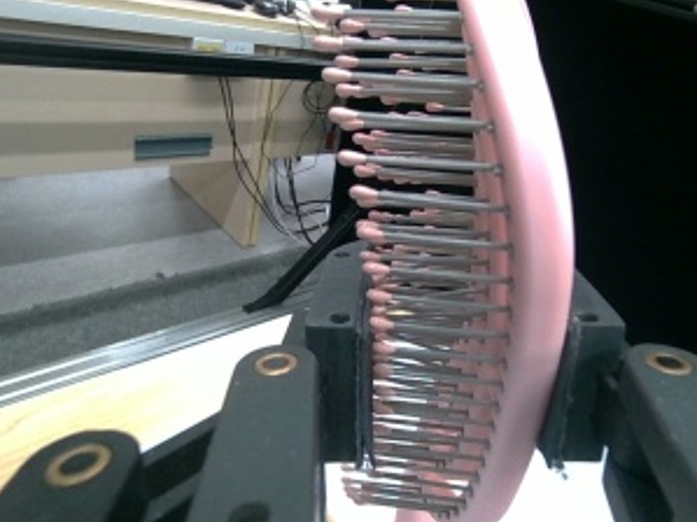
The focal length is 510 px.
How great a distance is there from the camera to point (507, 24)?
6.8 cm

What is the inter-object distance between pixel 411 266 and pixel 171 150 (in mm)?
1454

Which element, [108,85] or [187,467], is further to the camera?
[108,85]

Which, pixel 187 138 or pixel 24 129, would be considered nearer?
pixel 24 129

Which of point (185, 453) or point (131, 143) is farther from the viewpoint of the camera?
point (131, 143)

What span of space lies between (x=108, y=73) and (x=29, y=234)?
637 mm

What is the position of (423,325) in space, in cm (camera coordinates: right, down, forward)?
(1.3, 1.1, 8.8)

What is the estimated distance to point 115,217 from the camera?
1.746 metres

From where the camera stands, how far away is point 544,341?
0.240 feet

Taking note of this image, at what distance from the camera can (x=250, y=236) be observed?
176.2 cm

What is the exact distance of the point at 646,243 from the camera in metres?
1.006

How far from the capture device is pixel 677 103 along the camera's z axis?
0.922 m

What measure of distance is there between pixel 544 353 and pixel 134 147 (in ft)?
4.722

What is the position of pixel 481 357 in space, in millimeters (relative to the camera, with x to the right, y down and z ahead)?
(22, 16, 82)

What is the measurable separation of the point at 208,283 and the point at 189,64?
0.742 meters

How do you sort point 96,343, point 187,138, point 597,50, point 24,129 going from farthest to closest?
1. point 187,138
2. point 96,343
3. point 24,129
4. point 597,50

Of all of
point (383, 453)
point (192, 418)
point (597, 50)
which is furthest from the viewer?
point (597, 50)

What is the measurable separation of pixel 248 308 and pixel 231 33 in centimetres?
73.1

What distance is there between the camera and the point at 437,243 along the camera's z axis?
0.082m

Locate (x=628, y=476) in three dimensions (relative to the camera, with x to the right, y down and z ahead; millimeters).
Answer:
(40, 31, 70)

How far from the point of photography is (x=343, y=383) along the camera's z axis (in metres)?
0.081

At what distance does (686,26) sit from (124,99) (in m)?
1.236

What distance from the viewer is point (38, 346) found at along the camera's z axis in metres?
1.233
